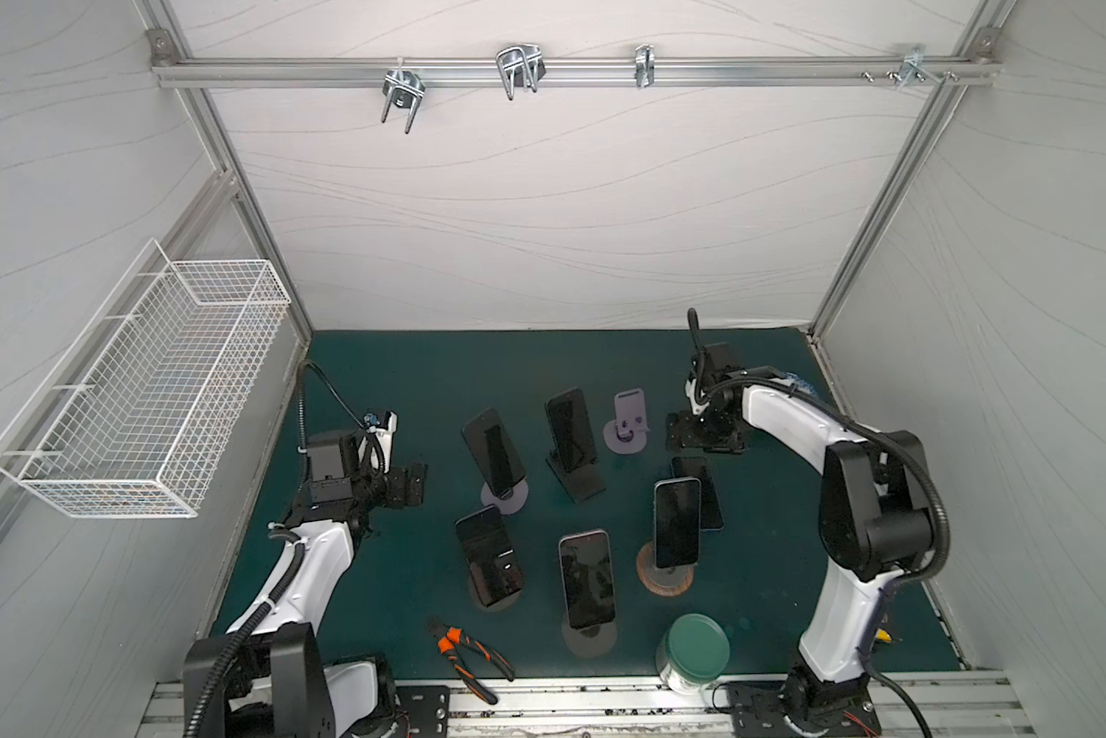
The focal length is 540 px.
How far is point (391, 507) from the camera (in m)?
0.802
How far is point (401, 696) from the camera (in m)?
0.760
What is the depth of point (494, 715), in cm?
76.5
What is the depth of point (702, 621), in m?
0.735
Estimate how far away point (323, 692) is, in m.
0.450
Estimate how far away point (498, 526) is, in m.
0.798
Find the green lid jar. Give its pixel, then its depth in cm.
(694, 646), 71.4 cm
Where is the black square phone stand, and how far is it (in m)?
(581, 478), 0.993 m
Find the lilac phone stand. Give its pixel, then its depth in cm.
(627, 433), 100.7 cm
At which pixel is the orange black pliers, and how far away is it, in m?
(451, 639), 0.810 m
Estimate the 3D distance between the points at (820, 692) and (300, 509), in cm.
66.2
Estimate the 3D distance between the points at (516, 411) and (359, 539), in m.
0.336
